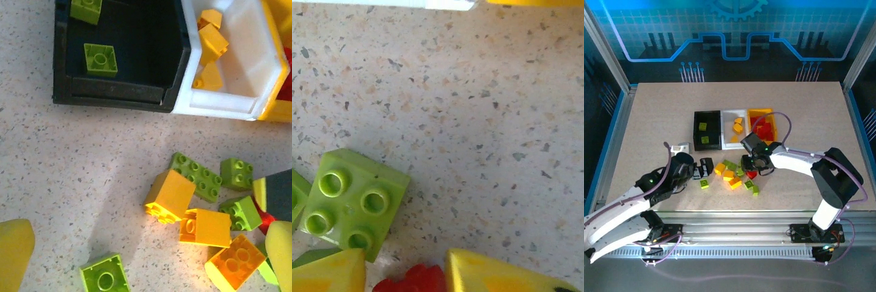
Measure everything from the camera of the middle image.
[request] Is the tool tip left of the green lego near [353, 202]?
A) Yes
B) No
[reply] B) No
